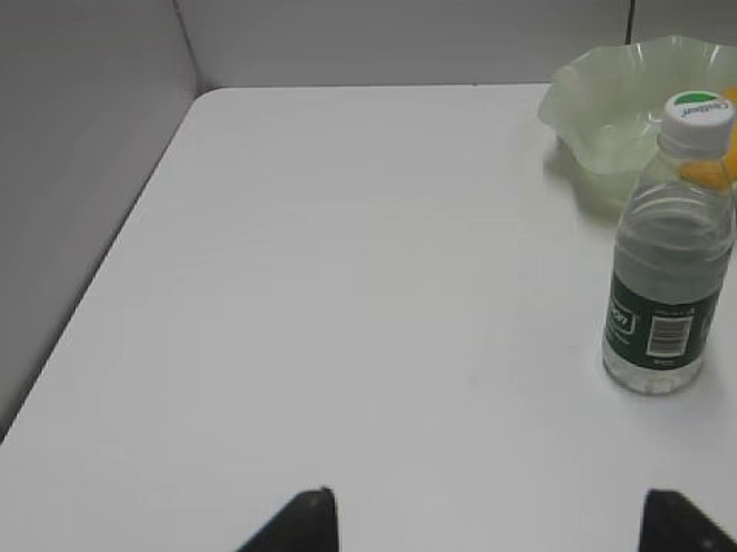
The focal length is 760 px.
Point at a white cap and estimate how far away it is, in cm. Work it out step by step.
Pixel: (696, 127)
Edge pixels: (664, 119), (730, 131)
Span in the image = √((730 - 664)² + (131 - 119)²) = 67 px
Real span ≈ 3.0 cm
Depth = focal length × real span / span in the image = 760 × 3.0 / 67 = 34.0 cm
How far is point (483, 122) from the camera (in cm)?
65.5
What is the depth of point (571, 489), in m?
0.40
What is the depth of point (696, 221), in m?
0.36
